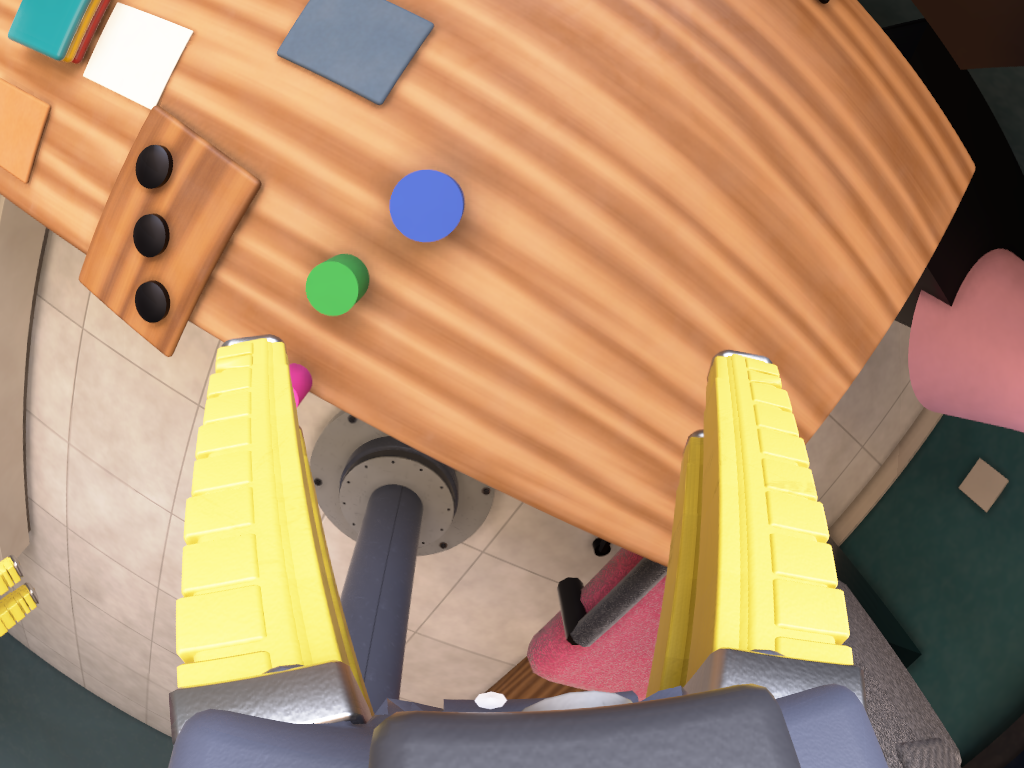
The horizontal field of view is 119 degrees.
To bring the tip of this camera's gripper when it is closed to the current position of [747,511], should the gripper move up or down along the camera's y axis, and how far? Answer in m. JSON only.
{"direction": "down", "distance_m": 0.018}

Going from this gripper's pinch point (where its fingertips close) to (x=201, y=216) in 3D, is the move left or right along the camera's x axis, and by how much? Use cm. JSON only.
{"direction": "left", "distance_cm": 29.4}

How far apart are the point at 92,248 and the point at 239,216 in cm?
20.0

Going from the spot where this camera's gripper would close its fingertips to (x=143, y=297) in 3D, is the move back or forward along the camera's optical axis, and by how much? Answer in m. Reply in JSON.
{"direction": "forward", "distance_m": 0.256}

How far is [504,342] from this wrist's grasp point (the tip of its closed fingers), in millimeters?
331

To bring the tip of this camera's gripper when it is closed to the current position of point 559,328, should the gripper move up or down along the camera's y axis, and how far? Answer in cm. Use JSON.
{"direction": "up", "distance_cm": 5.9}

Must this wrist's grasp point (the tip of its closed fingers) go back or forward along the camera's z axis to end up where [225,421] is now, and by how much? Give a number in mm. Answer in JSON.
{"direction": "back", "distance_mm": 55}

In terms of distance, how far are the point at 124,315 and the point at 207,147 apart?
0.21 metres

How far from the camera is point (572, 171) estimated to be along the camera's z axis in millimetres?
415

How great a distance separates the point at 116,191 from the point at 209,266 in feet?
0.48

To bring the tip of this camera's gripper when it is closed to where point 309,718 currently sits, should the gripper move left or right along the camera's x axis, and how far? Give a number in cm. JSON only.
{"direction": "left", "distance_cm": 2.0}

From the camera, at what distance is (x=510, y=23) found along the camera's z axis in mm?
357

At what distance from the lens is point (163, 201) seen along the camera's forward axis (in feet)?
1.25

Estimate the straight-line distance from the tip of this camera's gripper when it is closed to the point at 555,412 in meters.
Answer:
0.36

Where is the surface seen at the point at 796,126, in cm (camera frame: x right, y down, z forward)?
(29.0, -26.3, 40.0)

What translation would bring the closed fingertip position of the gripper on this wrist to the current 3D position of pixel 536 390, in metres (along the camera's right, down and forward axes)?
(0.028, 0.001, 0.350)

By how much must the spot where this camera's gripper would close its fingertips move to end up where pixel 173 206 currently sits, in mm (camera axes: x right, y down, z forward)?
(-327, -179, 237)

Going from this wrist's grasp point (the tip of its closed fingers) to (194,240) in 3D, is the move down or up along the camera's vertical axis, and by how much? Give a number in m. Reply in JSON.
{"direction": "up", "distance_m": 0.145}

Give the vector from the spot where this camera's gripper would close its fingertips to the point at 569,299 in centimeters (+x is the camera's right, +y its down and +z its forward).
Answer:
(5.8, -8.5, 31.5)

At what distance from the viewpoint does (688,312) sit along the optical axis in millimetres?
473
